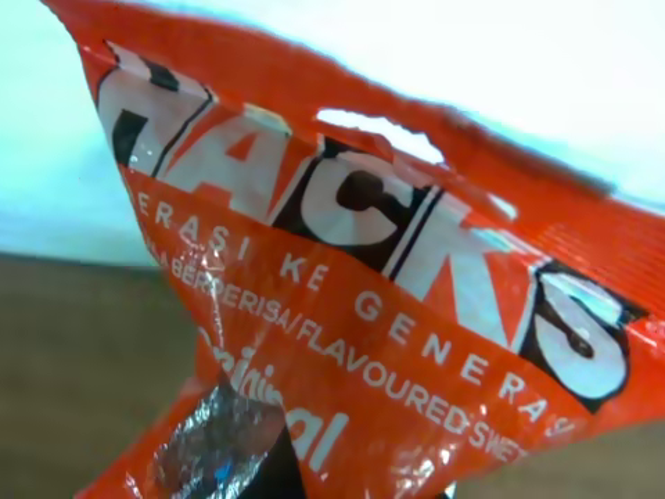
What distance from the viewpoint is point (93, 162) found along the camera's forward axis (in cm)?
30.4

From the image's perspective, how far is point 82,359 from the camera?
1.126ft

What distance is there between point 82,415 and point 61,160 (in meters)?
0.178

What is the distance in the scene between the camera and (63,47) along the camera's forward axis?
8.94 inches

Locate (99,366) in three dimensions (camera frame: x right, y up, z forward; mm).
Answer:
(-174, -87, 338)

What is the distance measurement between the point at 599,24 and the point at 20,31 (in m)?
0.263

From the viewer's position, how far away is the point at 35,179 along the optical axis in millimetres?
335

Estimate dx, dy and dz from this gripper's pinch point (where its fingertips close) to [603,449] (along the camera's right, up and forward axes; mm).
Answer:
(163, -87, 173)

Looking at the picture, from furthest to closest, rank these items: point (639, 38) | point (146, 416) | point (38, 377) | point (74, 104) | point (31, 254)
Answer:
point (31, 254), point (38, 377), point (146, 416), point (74, 104), point (639, 38)

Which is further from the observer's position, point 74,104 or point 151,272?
point 151,272

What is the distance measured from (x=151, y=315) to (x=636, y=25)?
1.144ft

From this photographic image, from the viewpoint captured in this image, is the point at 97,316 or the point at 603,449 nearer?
the point at 603,449

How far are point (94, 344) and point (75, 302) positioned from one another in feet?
0.153

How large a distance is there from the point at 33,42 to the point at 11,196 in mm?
181

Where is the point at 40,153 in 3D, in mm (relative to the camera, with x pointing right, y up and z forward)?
(-197, 65, 306)

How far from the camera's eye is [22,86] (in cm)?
25.6

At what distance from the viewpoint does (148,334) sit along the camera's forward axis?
348 millimetres

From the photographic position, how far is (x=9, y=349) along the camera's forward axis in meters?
0.355

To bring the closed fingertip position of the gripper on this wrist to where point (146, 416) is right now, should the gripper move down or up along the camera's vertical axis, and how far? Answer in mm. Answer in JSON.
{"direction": "down", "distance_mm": 81}

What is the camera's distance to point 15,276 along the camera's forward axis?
15.54 inches

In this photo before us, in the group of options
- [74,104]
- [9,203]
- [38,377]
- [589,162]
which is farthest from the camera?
[9,203]

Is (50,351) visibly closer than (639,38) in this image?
No

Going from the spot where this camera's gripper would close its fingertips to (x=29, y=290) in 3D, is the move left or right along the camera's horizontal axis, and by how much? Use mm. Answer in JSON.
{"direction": "left", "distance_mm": 259}

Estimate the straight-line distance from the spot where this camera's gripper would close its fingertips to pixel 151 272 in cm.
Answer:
32.4

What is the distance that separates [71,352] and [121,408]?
6.8 centimetres

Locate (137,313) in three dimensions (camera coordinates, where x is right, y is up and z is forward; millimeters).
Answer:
(-154, -51, 359)

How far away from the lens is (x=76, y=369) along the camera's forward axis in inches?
13.34
